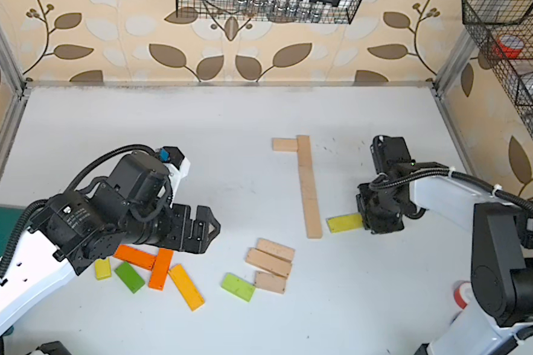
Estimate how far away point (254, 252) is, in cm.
91.1
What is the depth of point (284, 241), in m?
0.934
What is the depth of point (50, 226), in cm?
48.9
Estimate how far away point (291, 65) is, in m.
1.213
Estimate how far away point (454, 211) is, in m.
0.598
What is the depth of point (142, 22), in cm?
110.7
